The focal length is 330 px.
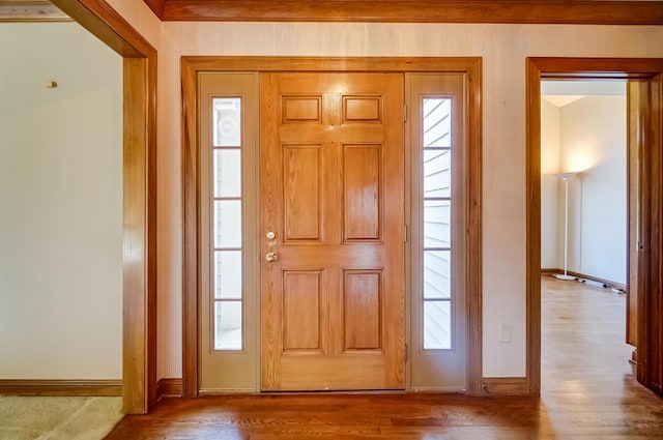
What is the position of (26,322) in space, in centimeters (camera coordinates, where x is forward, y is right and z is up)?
(239, -218, -73)

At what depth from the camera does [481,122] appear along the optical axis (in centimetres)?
237

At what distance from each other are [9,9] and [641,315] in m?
5.05

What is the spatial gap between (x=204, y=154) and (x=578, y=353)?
3.65 m

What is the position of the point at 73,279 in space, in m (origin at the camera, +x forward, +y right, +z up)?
(2.39, -1.84, -0.42)

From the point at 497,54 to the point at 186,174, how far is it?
2372mm

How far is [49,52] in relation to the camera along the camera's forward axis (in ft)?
7.80

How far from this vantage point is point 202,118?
2.39m

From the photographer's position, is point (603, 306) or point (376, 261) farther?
point (603, 306)

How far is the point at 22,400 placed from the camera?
91.3 inches

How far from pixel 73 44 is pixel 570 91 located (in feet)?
16.5

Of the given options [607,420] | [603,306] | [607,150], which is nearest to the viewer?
[607,420]

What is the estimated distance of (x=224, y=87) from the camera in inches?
94.0

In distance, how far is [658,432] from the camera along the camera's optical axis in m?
1.96

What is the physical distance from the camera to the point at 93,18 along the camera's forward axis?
5.71ft

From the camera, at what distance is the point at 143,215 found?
7.16 feet

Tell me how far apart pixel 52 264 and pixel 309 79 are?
7.41ft

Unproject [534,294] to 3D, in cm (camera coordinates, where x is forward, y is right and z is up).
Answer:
(238, 144, -53)

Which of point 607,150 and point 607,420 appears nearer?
point 607,420

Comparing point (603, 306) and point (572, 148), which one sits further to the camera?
point (572, 148)

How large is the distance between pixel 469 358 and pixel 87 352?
2.73 meters

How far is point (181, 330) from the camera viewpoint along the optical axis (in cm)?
236

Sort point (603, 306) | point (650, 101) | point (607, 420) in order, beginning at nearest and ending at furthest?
point (607, 420), point (650, 101), point (603, 306)
